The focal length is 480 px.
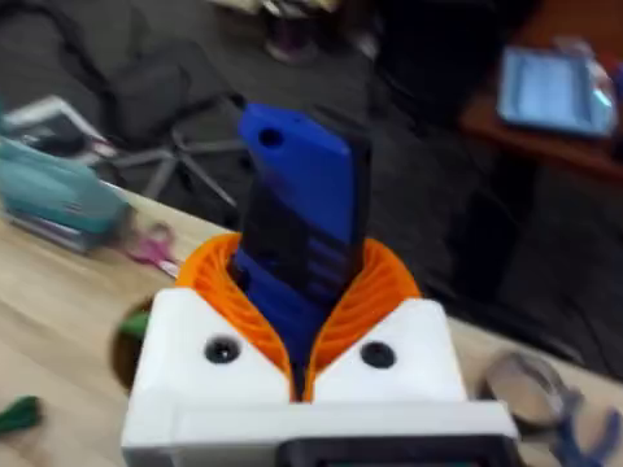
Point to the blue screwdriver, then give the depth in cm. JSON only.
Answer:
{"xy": [299, 195], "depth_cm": 16.2}

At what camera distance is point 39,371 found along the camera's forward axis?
2.039 feet

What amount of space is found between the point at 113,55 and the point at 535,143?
9.351 ft

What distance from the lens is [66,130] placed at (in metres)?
1.66

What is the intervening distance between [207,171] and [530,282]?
148.1cm

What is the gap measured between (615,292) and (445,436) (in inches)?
82.17

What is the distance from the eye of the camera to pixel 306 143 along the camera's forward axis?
159mm

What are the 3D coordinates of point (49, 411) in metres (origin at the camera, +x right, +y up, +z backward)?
(-0.329, -0.225, -0.583)

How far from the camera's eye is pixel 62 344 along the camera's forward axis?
65.1cm

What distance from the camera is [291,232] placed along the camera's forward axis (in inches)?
6.46

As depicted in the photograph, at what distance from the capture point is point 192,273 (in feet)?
0.52

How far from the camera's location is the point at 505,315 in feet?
5.83

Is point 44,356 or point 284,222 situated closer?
point 284,222

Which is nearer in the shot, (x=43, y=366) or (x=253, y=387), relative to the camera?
(x=253, y=387)

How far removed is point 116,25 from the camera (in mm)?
3441

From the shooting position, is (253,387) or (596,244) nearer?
(253,387)

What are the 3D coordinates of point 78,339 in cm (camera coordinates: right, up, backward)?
(-33.0, -15.0, -65.7)

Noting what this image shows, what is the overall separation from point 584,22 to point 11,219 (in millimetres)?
1763
